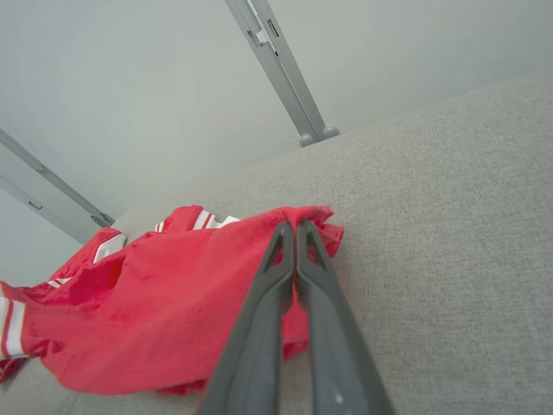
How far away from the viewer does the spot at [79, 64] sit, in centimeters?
74.3 centimeters

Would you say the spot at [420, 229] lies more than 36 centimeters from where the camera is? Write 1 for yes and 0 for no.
0

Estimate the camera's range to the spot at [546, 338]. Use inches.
5.3 inches

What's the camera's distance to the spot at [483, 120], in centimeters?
26.7 centimeters

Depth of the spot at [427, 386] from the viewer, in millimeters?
150 millimeters

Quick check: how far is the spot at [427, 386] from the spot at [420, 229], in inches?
4.2 inches

